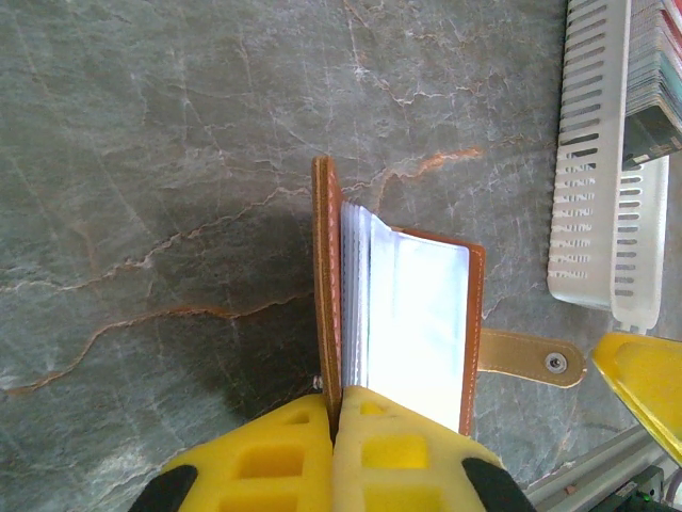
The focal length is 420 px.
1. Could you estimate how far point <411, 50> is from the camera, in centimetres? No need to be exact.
Point <411, 50> sits about 18 cm away.
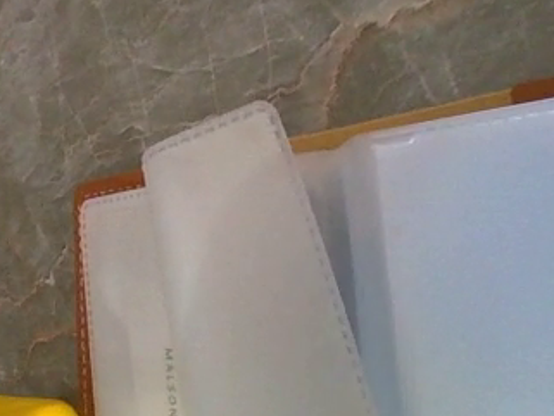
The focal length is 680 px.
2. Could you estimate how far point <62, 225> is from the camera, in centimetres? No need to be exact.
Point <62, 225> sits about 17 cm away.
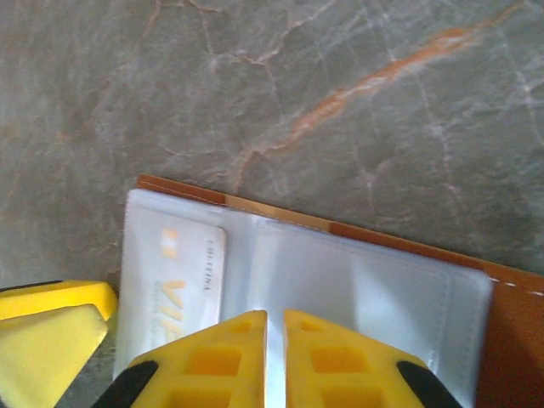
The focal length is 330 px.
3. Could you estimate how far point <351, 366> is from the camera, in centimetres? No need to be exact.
Point <351, 366> sits about 7 cm away.
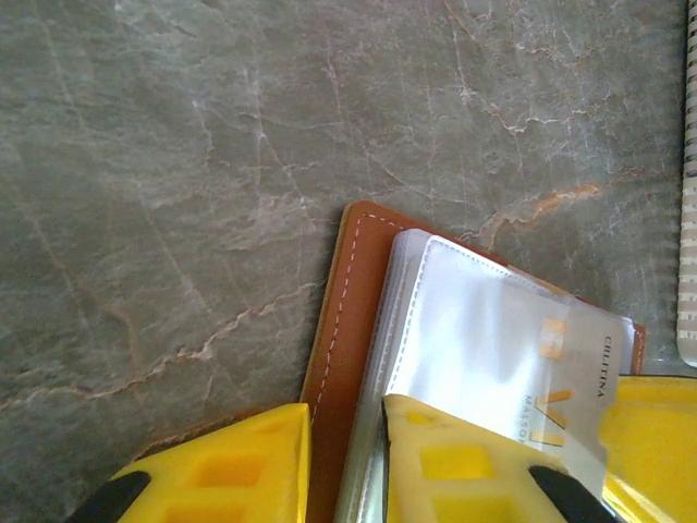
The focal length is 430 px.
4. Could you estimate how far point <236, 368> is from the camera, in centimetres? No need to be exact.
Point <236, 368> sits about 9 cm away.
